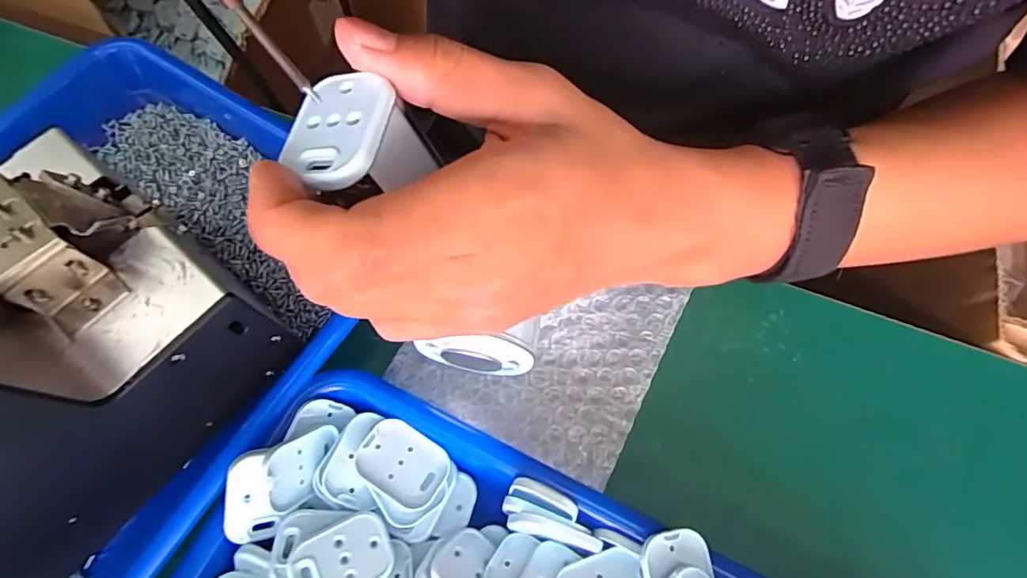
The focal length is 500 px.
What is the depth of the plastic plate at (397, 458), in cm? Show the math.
Edges: (365, 438), (438, 489)
Physical span: about 4.0 cm
Span in the image = sqrt((438 - 365)^2 + (489 - 438)^2) = 89 px
Depth = focal length * physical span / span in the image = 500 * 4.0 / 89 = 22.5 cm
